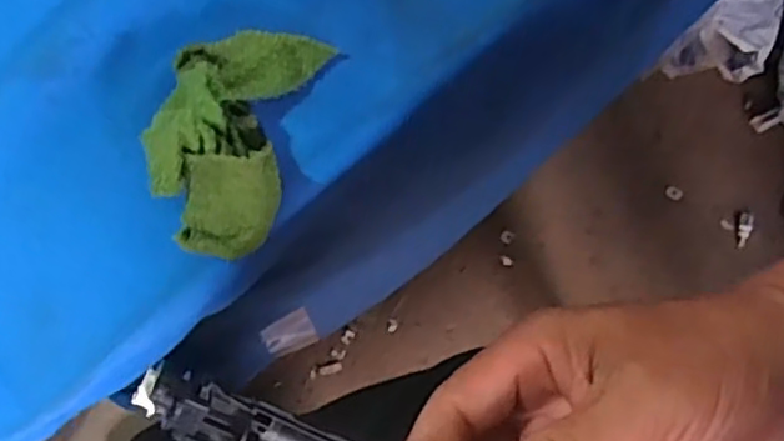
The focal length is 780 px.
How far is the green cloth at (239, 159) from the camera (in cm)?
35.0
